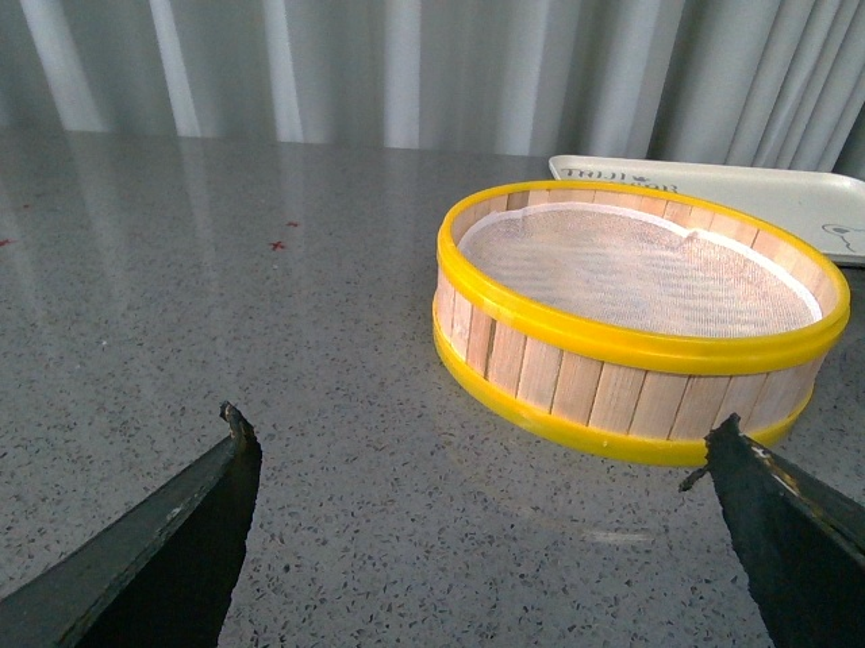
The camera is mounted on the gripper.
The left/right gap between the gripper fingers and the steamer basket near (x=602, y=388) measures 6.6 cm to the right.
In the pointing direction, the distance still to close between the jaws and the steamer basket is 11.5 cm.
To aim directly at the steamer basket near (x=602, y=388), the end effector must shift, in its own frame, down.
